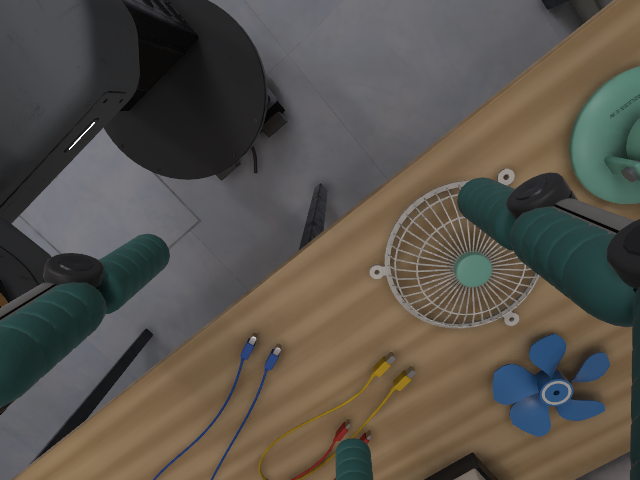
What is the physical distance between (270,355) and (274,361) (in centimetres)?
1.1

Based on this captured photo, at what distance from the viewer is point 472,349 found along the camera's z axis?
0.613 metres

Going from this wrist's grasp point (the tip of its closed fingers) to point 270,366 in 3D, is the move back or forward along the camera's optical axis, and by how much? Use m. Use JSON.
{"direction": "forward", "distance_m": 0.453}

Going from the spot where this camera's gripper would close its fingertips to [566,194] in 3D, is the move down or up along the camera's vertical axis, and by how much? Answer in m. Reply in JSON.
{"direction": "up", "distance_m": 0.039}

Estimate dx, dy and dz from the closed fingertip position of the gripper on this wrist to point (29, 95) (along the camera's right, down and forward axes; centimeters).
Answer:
(-20.5, -12.9, 12.1)

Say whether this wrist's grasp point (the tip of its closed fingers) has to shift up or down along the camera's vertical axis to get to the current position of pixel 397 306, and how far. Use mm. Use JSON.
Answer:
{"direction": "down", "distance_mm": 69}

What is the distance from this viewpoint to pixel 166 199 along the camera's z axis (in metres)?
1.345

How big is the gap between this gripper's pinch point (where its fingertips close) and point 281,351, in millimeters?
488

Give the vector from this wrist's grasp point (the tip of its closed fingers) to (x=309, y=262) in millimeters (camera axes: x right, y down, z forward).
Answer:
(-17, 4, 414)

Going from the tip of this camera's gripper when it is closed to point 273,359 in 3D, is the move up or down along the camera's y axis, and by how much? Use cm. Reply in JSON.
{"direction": "down", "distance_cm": 15.1}

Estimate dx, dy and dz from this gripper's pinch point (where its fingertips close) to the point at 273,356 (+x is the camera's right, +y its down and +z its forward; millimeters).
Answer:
(-72, 146, 447)

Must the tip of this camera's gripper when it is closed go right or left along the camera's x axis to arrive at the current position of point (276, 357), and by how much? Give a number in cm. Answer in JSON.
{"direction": "left", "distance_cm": 6.7}

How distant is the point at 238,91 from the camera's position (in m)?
0.993

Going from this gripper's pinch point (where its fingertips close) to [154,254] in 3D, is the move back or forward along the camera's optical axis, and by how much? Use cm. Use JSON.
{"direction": "back", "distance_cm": 1.8}

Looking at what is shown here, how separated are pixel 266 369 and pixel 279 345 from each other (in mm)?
45

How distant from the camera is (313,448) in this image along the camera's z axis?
0.685 metres

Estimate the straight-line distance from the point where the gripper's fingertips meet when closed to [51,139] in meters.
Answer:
0.266

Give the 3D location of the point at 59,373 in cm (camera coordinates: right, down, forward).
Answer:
(-101.0, 51.8, 158.3)

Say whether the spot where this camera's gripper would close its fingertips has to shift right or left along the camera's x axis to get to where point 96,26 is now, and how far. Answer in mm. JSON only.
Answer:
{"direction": "left", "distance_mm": 155}
